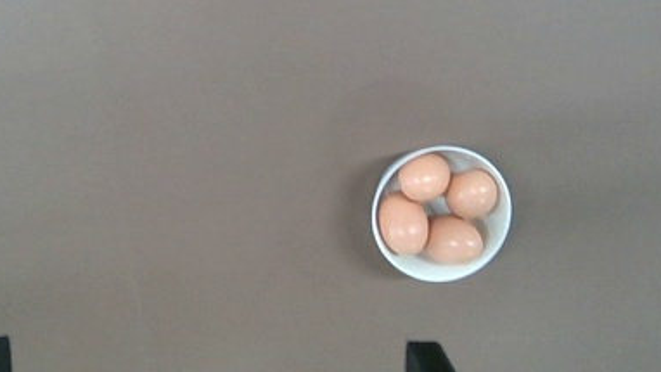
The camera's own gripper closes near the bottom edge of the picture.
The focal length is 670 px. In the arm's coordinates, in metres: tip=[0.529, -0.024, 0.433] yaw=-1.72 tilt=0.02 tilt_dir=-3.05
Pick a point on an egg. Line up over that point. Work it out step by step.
Egg: at (402, 220)
Where the gripper would land: (238, 111)
Offset right in the picture ~ 0.138 m
Offset up in the picture ~ -0.090 m
Picture right, in the arm's axes = (cos(yaw), sin(yaw)) = (cos(-1.72), sin(-1.72)) = (-0.149, -0.989)
Picture up, in the arm's axes = (-sin(yaw), cos(yaw)) = (0.989, -0.149)
Move = offset right * picture right + offset up * picture up = 0.138 * (-0.149, -0.989) + (-0.090) * (0.989, -0.149) = (-0.110, -0.123) m
New position = tip + move = (0.529, -0.024) + (-0.110, -0.123) = (0.419, -0.147) m
Distance to move = sqrt((-0.110)**2 + (-0.123)**2) = 0.165 m
Lined up before the move (within 0.02 m)? 0.165 >= 0.02, so no
